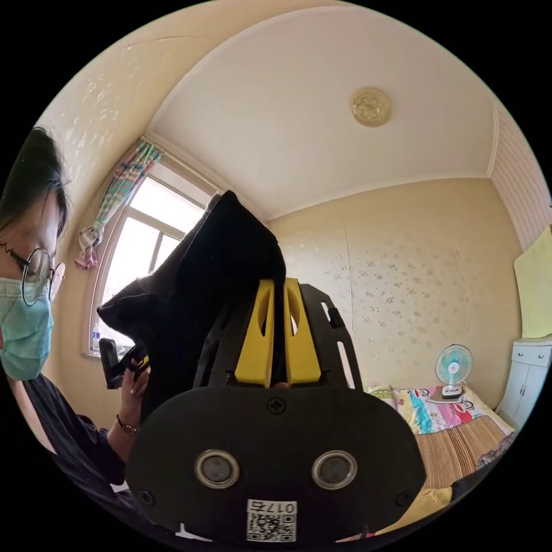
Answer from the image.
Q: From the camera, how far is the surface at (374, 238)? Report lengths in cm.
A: The surface at (374, 238) sits 163.0 centimeters from the camera.
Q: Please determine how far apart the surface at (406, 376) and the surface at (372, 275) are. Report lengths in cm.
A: Between the surface at (406, 376) and the surface at (372, 275), the distance is 112.7 centimeters.
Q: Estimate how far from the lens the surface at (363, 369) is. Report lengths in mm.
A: The surface at (363, 369) has a depth from the camera of 1365 millimeters.
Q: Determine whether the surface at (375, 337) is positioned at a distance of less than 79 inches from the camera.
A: yes
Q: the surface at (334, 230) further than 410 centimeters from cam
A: no
